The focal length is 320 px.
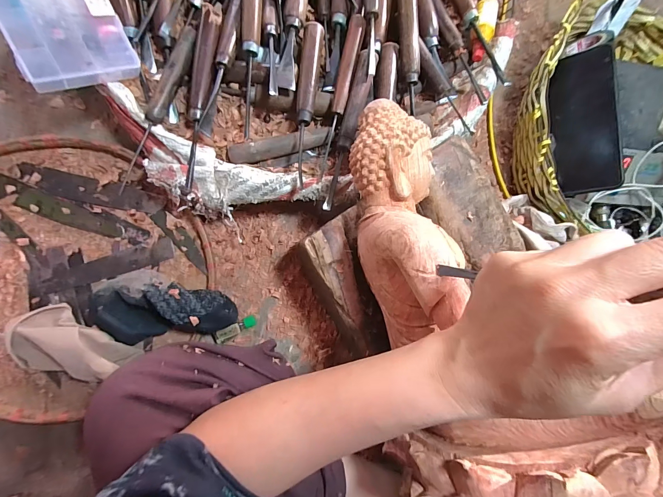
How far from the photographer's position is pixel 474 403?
16.6 centimetres

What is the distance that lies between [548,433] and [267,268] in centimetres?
29.9

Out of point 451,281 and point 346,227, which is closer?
point 451,281

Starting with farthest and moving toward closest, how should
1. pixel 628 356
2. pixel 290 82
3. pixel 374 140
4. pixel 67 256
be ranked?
pixel 67 256 → pixel 290 82 → pixel 374 140 → pixel 628 356

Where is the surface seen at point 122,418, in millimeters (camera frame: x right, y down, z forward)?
(-174, 141, 266)

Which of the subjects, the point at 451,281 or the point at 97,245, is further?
the point at 97,245

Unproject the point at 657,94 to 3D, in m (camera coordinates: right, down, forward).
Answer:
(0.384, -0.181, 0.379)

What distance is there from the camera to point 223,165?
317mm

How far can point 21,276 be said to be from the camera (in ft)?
1.147

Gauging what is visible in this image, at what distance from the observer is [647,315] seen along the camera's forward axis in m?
0.119

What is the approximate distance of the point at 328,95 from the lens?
1.117 ft

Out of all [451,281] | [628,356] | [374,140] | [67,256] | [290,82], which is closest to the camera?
[628,356]

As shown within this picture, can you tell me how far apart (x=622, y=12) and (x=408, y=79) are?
12.40 inches

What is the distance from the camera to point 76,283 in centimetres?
35.6

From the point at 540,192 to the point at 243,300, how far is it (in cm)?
38.2

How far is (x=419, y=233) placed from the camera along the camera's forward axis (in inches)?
8.65

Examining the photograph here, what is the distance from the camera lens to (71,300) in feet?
1.162

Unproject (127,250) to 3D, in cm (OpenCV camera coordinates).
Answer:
(-23.2, 0.2, 36.6)

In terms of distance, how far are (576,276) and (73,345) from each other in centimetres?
41.2

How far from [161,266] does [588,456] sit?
0.406 metres

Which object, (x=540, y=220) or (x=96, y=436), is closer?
(x=96, y=436)

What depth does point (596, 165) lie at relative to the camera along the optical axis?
1.167 ft

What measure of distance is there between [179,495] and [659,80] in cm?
62.0
